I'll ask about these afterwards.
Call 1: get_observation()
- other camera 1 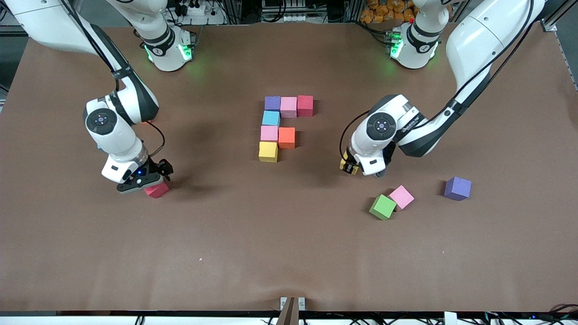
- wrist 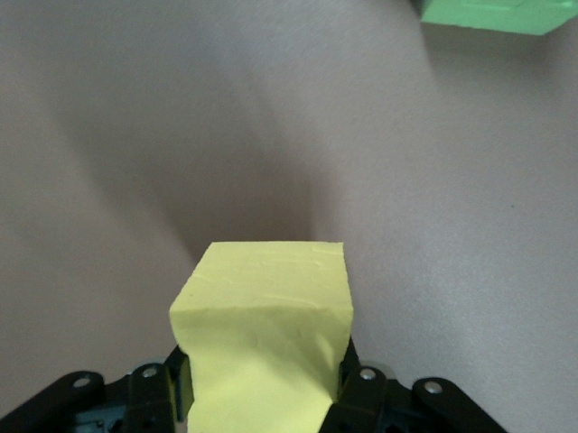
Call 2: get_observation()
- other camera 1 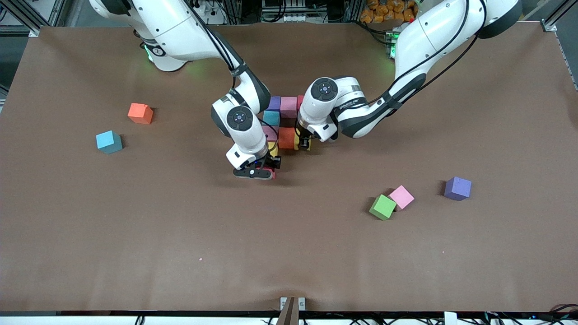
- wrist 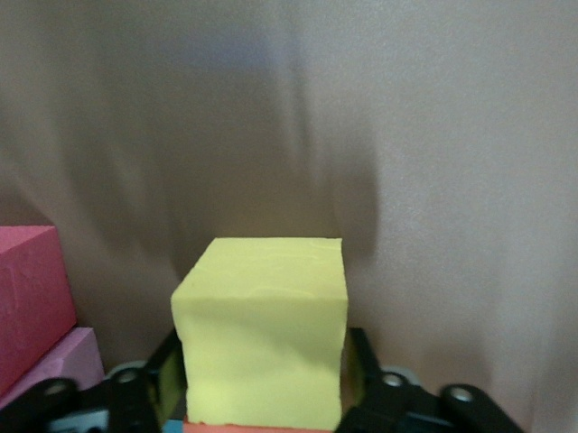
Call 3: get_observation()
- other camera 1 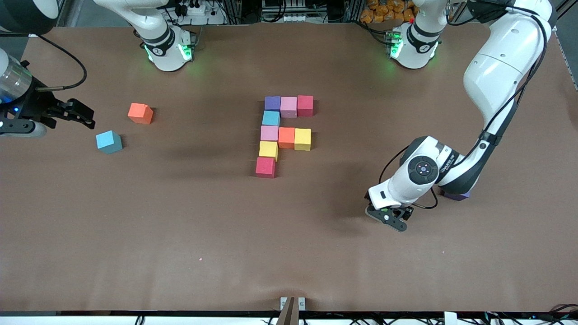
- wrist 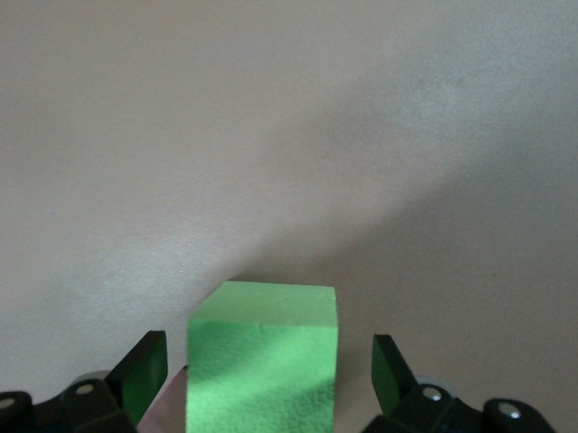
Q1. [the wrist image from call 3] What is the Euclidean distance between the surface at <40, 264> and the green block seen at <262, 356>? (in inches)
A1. ~6.0 inches.

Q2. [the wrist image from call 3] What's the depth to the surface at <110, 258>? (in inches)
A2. ~7.8 inches.

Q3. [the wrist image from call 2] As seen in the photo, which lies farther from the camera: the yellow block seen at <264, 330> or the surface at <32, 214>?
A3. The surface at <32, 214>.

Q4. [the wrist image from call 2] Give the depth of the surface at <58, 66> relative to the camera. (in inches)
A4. ~6.2 inches.

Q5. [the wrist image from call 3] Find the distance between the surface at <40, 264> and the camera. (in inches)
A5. ~7.9 inches.

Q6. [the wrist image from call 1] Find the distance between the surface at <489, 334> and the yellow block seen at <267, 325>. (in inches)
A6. ~6.4 inches.

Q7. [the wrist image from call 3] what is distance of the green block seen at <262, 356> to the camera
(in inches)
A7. ~5.3 inches.

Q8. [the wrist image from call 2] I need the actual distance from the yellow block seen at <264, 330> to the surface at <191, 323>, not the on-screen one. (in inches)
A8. ~1.0 inches.

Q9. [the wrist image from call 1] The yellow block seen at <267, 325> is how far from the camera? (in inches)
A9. ~4.7 inches.

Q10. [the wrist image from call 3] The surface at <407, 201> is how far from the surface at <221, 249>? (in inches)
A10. ~4.1 inches.

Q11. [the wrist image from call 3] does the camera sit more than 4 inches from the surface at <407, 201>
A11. Yes.

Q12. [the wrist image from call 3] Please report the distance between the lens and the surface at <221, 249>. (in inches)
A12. ~7.7 inches.

